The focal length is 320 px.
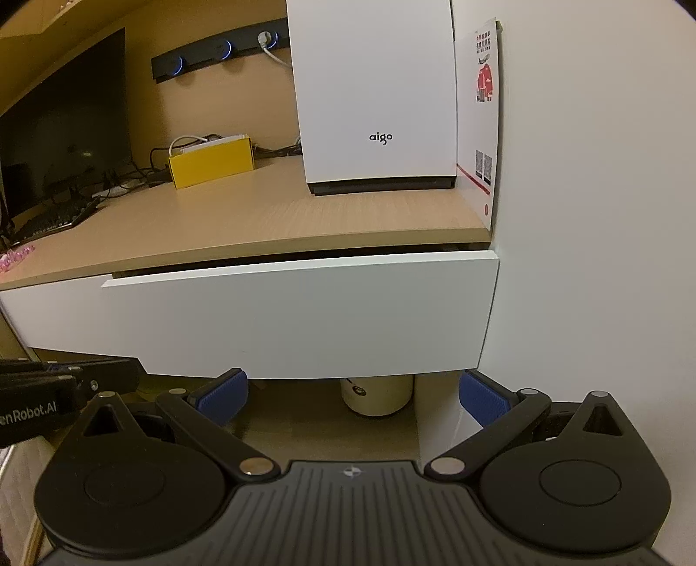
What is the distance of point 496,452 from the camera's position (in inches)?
2.46

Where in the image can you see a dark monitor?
(65, 118)

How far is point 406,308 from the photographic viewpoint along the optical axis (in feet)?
1.125

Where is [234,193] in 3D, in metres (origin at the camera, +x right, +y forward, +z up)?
(-0.207, 0.481, 0.175)

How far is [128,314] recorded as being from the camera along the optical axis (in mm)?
378

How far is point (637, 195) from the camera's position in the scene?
0.090 metres

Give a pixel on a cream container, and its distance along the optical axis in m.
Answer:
(378, 394), 0.871 m

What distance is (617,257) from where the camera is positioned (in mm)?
110

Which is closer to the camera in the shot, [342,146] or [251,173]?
[342,146]

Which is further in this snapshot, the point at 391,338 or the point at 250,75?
the point at 250,75

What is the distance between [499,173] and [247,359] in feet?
1.182

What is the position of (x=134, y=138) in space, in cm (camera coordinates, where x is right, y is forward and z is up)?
(-63.5, 67.2, 45.5)

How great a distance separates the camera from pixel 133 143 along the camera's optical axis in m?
0.680

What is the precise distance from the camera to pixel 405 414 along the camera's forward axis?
945 millimetres

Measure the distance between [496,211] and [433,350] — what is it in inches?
7.02

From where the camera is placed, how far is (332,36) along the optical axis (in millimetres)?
289

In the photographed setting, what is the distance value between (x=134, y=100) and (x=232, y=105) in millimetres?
314

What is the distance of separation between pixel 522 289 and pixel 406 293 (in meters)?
0.129

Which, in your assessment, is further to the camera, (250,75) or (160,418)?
(250,75)

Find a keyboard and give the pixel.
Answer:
[56, 218]
